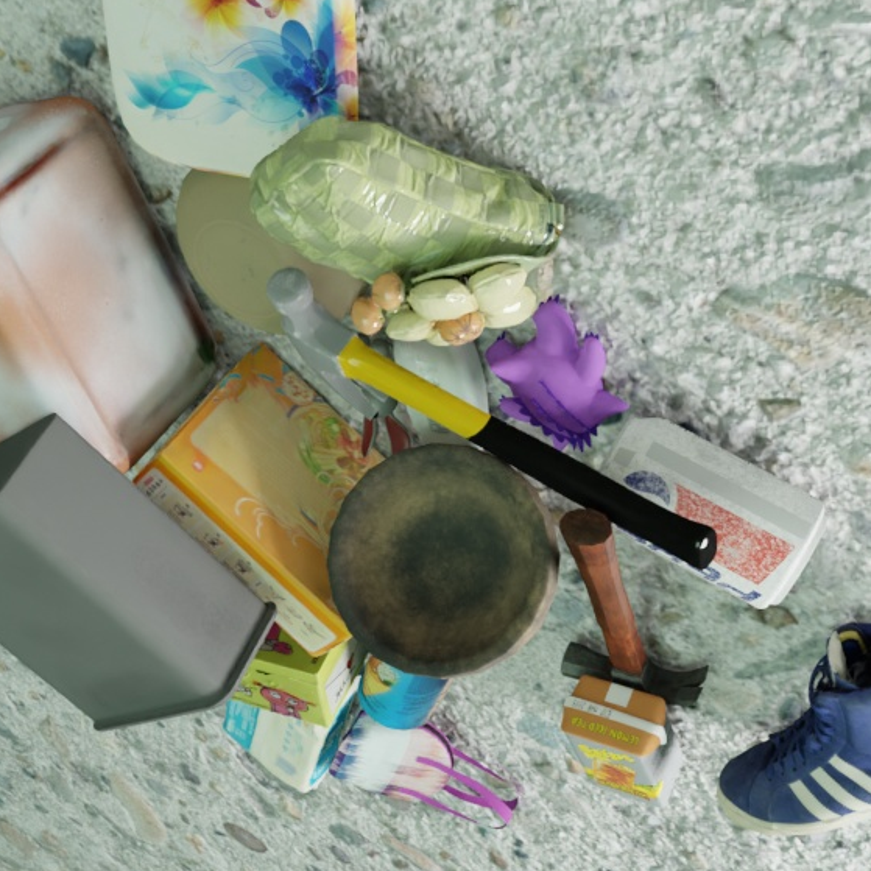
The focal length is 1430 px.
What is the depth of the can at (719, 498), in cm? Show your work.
Opposite edges: (605, 454), (808, 563)
True size ≈ 14.7 cm
Apparent size = √((808 - 605)² + (563 - 454)²) = 230 px
Depth = focal length · true size / apparent size = 1430 · 14.7 / 230 = 91.4 cm
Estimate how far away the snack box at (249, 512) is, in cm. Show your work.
Opposite edges: (158, 449), (348, 639)
True size ≈ 20.5 cm
Apparent size = √((348 - 158)² + (639 - 449)²) = 269 px
Depth = focal length · true size / apparent size = 1430 · 20.5 / 269 = 109.0 cm
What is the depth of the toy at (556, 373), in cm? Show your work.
Opposite edges: (492, 343), (590, 445)
True size ≈ 9.2 cm
Apparent size = √((590 - 492)² + (445 - 343)²) = 141 px
Depth = focal length · true size / apparent size = 1430 · 9.2 / 141 = 93.3 cm
